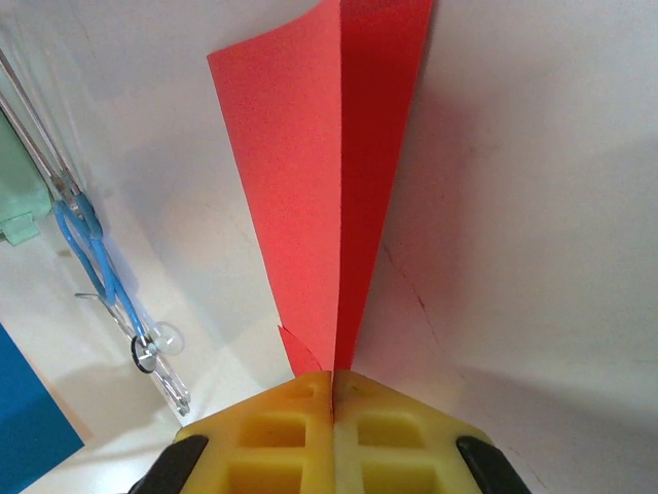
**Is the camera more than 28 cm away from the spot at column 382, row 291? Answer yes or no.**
No.

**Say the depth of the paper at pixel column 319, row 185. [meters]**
0.104 m.

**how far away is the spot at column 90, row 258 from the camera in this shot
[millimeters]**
503 mm.

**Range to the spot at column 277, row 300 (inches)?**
6.3 in.

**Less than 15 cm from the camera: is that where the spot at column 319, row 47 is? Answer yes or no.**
Yes.

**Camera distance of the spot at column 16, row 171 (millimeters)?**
457 mm.

